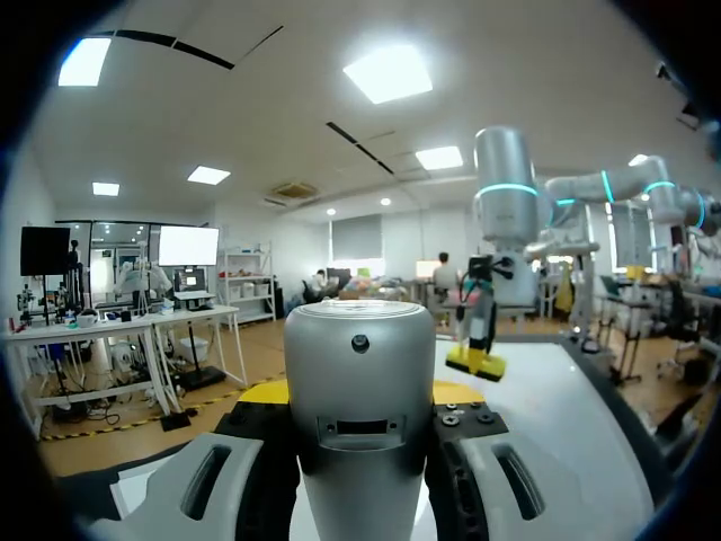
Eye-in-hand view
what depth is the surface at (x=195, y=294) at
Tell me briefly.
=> About 5.6 feet.
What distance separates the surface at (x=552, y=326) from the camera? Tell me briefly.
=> Close to 10.0 feet.
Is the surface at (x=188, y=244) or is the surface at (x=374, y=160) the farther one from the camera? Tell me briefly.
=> That's the surface at (x=374, y=160).
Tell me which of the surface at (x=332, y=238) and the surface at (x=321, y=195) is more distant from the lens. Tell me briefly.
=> The surface at (x=332, y=238), I'd say.
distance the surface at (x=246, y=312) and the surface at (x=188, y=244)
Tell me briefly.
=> About 10.4 feet, straight-line.
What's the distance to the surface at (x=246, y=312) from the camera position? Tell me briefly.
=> It's roughly 15.0 feet from the lens.
